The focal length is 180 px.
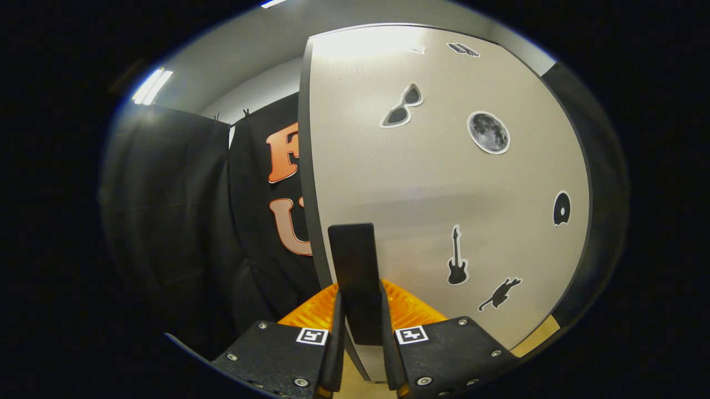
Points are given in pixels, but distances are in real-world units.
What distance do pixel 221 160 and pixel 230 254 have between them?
0.66 m

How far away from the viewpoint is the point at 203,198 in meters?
0.74

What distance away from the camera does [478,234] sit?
12.3 centimetres

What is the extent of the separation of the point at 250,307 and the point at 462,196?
1.17 meters

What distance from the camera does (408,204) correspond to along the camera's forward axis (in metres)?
0.13

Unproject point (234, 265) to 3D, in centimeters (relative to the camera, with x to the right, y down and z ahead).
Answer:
(-71.3, 38.4, 80.2)

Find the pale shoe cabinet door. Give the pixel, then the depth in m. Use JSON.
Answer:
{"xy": [444, 183], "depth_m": 0.127}

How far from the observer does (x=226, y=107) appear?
102.7 centimetres

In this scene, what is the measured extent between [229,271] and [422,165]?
1115mm

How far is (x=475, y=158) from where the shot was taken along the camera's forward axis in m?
0.12

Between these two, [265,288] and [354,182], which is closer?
[354,182]

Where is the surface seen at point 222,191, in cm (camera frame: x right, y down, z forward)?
(-81.2, -10.4, 84.6)

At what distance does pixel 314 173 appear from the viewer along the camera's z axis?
0.14m

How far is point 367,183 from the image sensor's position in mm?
138

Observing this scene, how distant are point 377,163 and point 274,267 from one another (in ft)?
3.01

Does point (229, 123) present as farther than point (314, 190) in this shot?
Yes

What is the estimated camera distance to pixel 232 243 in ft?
2.71
